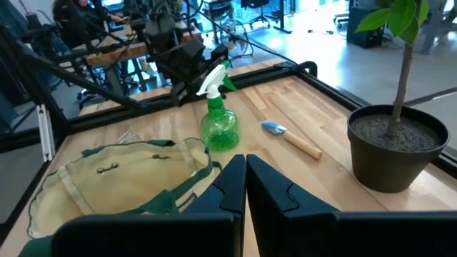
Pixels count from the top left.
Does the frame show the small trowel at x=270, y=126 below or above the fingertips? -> Above.
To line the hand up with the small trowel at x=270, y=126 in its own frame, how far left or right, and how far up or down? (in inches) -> Right: 3.4 inches, down: 5.0 inches.
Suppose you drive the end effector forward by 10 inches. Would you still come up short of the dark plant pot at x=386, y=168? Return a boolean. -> False
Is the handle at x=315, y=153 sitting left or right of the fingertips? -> Right.
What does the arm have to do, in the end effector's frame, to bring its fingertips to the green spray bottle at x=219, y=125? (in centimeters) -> Left: 2.7 centimeters, down: 11.1 centimeters, forward: 36.0 centimeters.
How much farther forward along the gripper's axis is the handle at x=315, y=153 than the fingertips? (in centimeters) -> 29.2 centimeters.
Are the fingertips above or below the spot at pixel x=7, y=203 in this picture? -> Above.
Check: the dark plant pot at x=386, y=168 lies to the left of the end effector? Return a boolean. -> False
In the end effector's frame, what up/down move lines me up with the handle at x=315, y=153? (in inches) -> Down: 5.5 inches.
